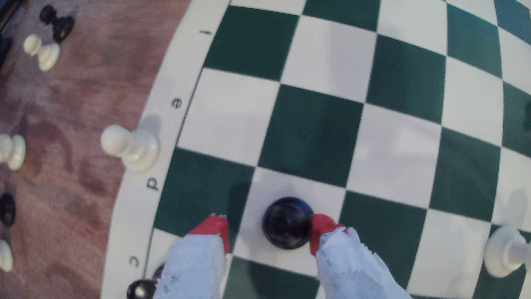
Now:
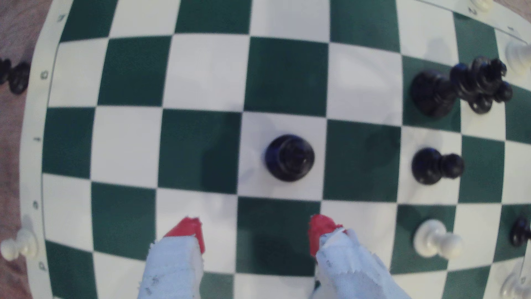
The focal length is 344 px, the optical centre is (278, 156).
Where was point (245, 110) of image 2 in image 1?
[448, 54]
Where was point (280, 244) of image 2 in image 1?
[472, 180]
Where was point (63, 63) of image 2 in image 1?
out of view
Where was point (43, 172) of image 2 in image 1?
[205, 66]
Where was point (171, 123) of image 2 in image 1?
[385, 47]
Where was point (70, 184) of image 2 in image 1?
[248, 82]
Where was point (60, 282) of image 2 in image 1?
[182, 204]
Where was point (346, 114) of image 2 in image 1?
[514, 81]
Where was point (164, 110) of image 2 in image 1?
[378, 35]
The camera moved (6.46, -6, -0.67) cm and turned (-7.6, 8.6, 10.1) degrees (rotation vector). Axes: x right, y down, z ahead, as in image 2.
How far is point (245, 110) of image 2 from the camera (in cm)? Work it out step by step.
In image 1: (448, 54)
Lens distortion: too large to triangulate
Depth by eye ≈ 14.9 cm
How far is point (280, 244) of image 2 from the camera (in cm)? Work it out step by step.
In image 1: (472, 180)
Lens distortion: too large to triangulate
Depth by eye ≈ 14.7 cm
